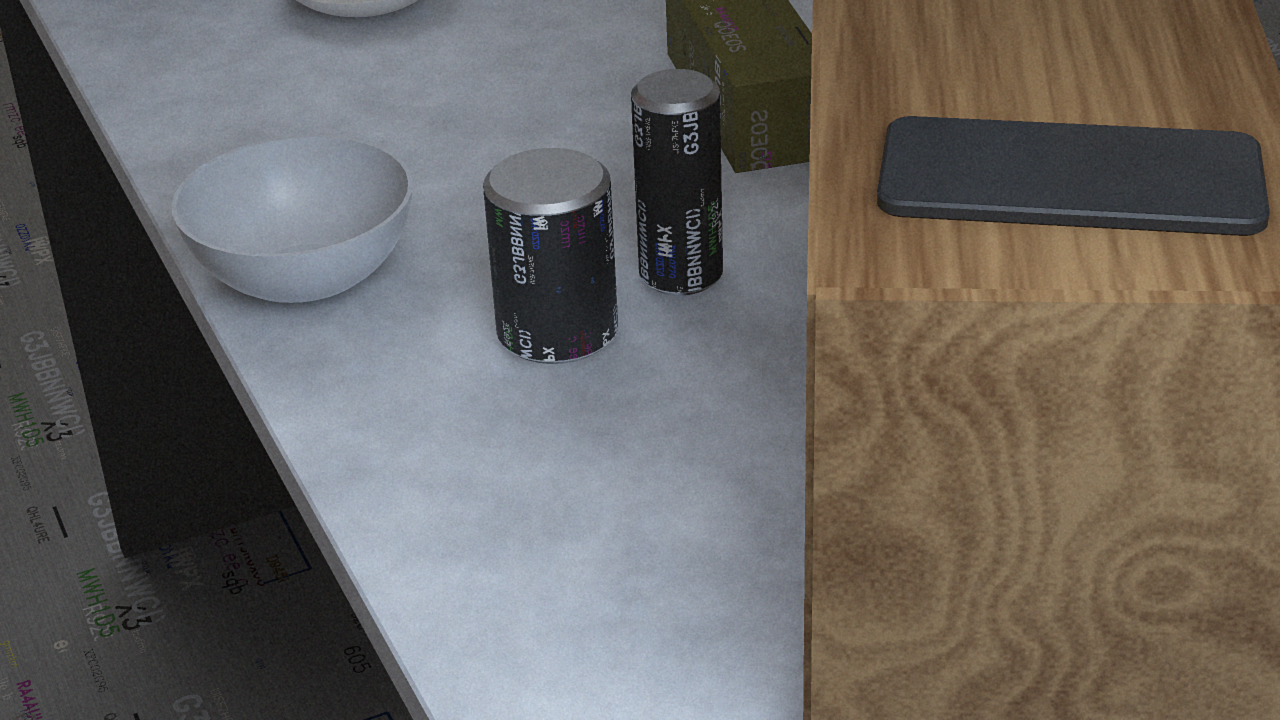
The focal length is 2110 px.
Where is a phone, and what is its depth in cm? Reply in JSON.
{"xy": [1074, 175], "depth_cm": 88.9}
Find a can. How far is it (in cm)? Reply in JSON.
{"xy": [678, 180], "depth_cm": 126.3}
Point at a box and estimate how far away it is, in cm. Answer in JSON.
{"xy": [750, 74], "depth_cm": 141.1}
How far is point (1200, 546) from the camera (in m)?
0.888
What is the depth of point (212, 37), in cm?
164.2
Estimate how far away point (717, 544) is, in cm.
111.5
